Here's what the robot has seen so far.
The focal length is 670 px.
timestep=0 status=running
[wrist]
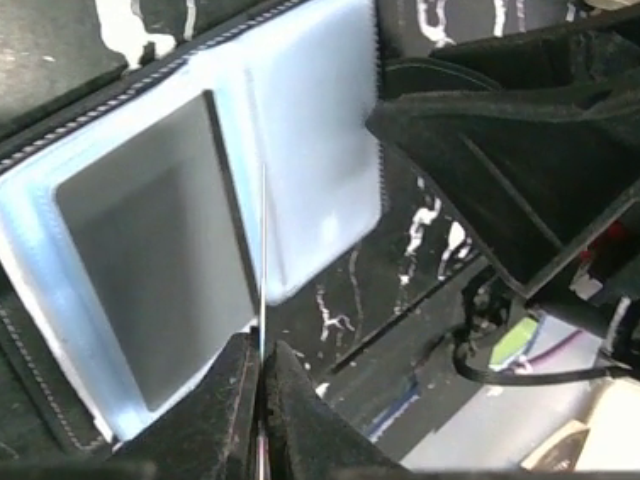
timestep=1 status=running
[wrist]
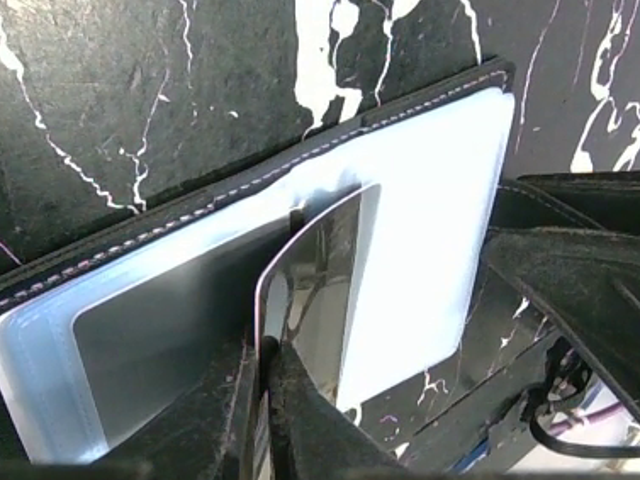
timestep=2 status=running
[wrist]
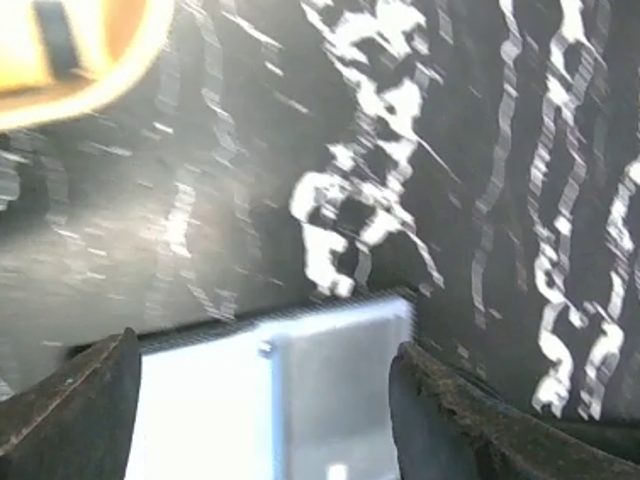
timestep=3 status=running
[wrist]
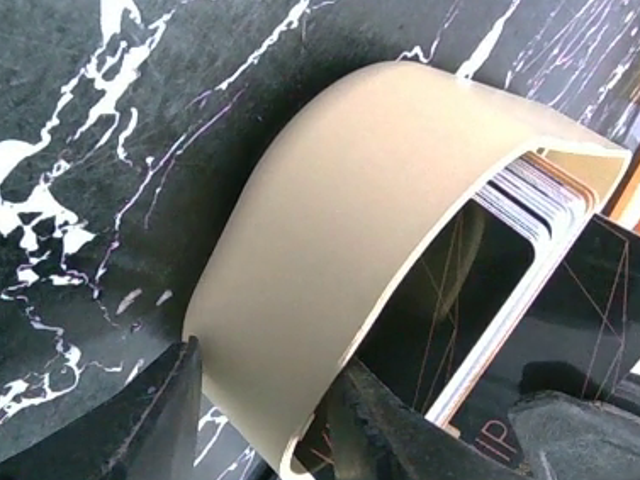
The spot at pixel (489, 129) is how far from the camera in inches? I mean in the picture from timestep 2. About 12.2 in
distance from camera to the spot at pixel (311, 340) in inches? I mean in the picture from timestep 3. About 4.9 in
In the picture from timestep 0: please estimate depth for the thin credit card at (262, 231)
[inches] About 8.5 in
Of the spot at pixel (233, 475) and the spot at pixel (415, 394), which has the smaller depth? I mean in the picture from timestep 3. The spot at pixel (415, 394)
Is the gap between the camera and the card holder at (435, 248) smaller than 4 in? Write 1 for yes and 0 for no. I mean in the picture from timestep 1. 0
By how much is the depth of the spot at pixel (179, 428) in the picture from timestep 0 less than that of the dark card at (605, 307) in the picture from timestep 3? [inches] 2.5 in
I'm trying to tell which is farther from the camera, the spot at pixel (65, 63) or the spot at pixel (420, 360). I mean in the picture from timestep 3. The spot at pixel (420, 360)
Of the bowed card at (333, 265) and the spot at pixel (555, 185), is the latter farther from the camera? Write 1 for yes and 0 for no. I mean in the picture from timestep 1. 1
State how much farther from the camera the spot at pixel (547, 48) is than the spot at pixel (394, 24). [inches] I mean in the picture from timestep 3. About 3.7 in
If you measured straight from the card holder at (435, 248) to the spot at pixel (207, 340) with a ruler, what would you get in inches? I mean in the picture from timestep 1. About 3.2 in
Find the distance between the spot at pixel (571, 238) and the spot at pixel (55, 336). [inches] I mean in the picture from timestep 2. About 10.2 in
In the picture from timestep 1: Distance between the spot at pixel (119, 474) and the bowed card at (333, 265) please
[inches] About 5.2 in
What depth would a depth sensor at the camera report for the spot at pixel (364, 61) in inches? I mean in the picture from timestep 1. About 5.8 in
